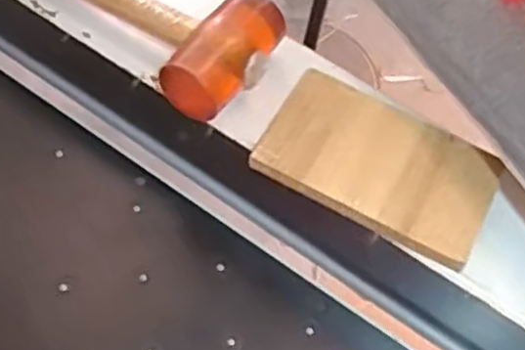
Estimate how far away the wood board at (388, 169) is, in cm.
60.7
